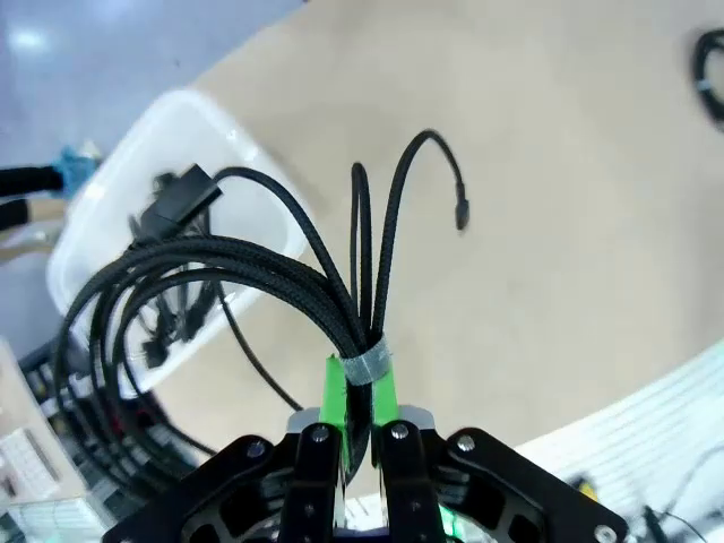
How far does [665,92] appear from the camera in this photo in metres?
0.338

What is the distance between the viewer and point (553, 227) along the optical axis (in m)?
0.403

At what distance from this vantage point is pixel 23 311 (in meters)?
1.838

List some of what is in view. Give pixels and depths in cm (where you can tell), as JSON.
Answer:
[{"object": "container", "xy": [227, 129], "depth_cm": 33.3}, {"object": "coil", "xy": [204, 273]}]

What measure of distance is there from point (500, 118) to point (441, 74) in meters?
0.077

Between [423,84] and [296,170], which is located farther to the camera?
[296,170]

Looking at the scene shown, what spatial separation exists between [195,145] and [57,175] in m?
1.443

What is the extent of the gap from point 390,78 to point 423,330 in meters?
0.281

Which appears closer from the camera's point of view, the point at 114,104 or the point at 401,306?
the point at 401,306

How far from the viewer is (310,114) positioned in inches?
16.80

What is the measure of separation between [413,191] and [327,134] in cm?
11.3

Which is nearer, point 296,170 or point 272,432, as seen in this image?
point 296,170

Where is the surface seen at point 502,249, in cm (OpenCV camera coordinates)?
(15.2, -3.1, 41.9)

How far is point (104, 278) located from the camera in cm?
13.3

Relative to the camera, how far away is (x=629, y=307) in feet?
1.316

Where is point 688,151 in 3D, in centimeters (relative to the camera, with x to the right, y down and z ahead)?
(37.8, -14.7, 34.7)

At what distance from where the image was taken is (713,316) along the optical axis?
37.6 cm

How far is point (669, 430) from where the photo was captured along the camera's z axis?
56.1cm
